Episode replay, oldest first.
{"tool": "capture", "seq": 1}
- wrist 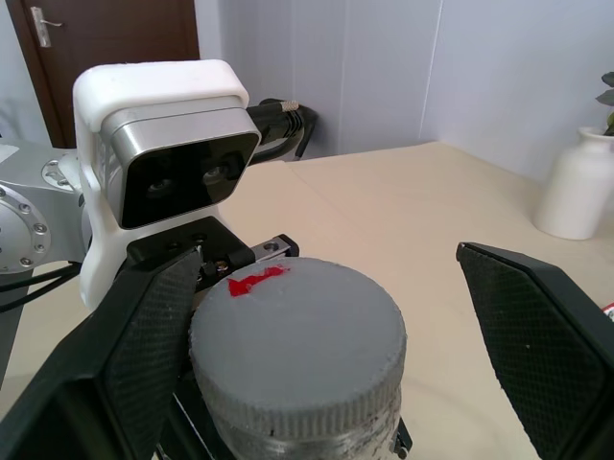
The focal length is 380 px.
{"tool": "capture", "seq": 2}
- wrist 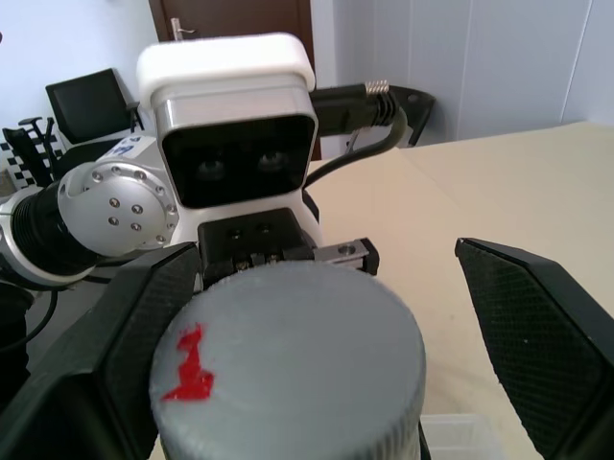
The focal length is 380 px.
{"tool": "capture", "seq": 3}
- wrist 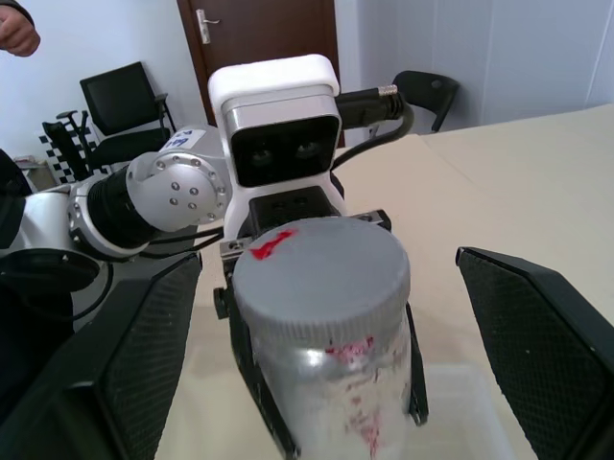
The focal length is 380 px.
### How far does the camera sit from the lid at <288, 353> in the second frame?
6.5 cm

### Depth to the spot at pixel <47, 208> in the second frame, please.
21.8 cm

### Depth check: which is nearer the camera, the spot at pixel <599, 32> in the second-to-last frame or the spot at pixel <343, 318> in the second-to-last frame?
the spot at pixel <343, 318> in the second-to-last frame

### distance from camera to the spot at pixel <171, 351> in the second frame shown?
6.7 cm

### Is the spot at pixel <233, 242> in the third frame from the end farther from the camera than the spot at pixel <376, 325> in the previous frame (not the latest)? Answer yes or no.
yes

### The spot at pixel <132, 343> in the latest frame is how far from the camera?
6.4 cm

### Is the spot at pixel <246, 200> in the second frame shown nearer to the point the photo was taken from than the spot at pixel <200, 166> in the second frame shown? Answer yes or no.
no

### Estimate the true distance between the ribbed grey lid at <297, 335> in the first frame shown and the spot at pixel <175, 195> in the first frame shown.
6.3 cm

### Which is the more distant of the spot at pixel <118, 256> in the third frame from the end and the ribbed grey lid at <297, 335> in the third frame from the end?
the spot at pixel <118, 256> in the third frame from the end

